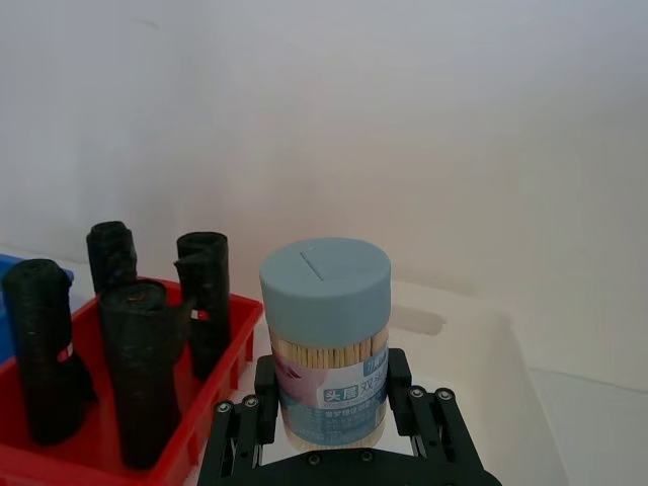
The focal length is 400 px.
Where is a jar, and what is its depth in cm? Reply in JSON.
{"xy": [325, 286], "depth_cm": 12.0}
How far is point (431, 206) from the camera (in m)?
0.46
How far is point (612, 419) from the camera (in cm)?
44.3
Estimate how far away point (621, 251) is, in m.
0.43
